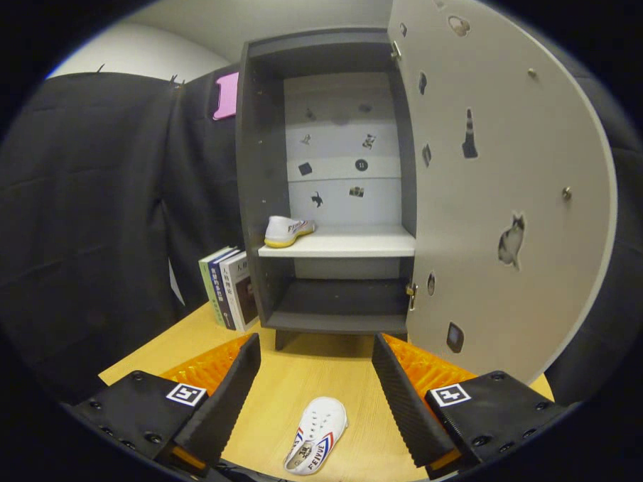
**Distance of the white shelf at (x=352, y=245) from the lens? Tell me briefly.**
The white shelf at (x=352, y=245) sits 46.5 cm from the camera.

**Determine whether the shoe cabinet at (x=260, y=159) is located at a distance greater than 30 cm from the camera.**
yes

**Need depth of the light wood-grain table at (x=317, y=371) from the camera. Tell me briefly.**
In camera coordinates, the light wood-grain table at (x=317, y=371) has a depth of 46.1 cm.

